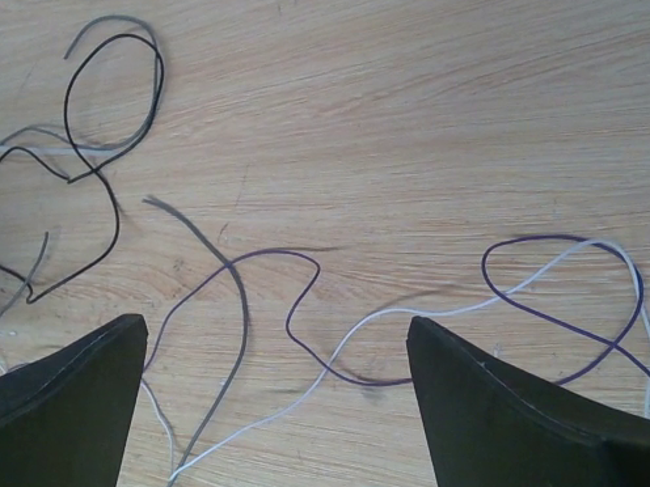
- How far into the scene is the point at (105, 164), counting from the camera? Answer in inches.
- about 16.2 inches
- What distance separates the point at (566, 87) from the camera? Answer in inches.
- about 11.7 inches
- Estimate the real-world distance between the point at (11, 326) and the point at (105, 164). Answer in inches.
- about 6.5 inches
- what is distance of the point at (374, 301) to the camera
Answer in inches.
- about 12.3 inches
